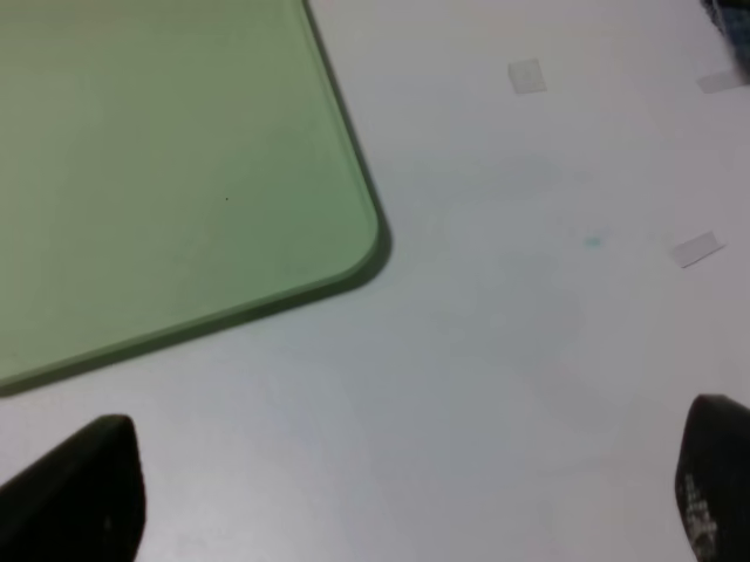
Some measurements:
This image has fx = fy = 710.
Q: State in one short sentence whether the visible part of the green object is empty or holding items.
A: The visible part of the green object is empty.
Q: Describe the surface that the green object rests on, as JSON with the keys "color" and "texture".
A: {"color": "white", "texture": "smooth"}
Q: How far must the end effector move forward until its tips are level with the tray seen at x=176, y=151?
A: approximately 10.8 inches
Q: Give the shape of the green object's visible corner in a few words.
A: Smoothly rounded
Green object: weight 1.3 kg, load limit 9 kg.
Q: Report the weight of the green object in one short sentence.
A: The green object weighs 1.3 kg.
Q: Is the tray seen at x=176, y=151 sitting left or right of the fingertips?
A: left
